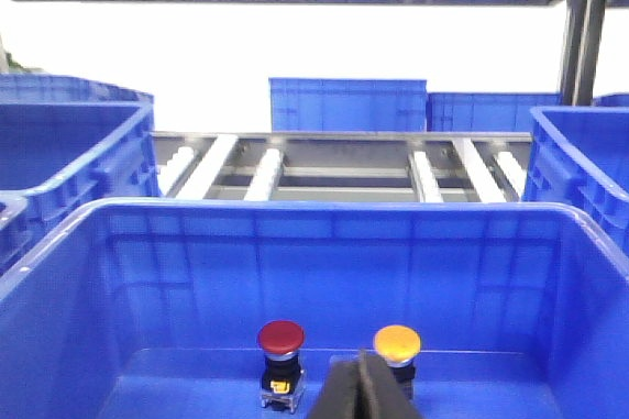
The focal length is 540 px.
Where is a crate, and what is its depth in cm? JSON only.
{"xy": [311, 105], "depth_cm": 137.4}
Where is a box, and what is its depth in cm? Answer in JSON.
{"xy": [624, 158], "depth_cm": 75.4}
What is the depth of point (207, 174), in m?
0.907
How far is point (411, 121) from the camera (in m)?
1.395
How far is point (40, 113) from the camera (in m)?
0.738
